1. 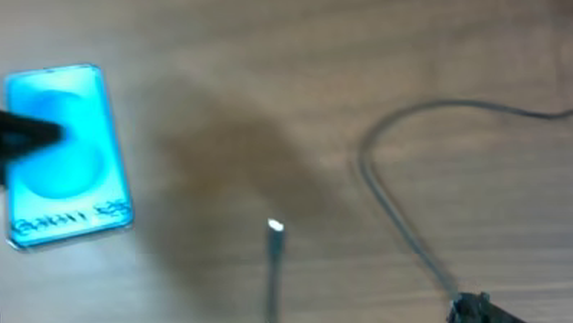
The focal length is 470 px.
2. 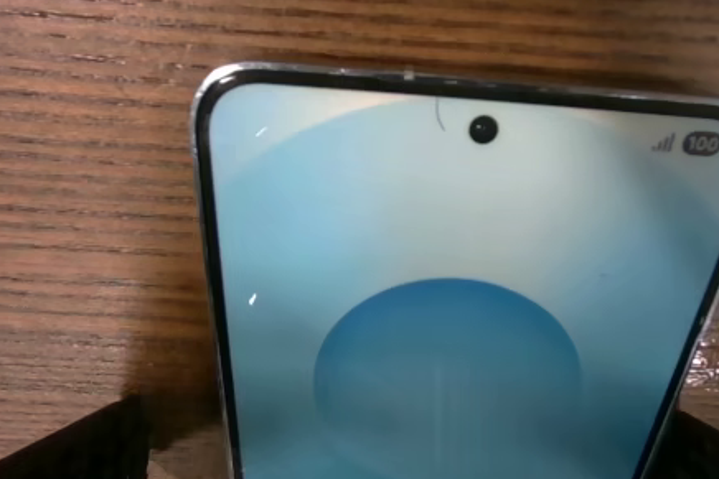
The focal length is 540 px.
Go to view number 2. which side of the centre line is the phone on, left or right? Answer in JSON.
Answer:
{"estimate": "right"}
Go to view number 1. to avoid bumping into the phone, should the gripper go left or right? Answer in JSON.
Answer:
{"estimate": "right"}
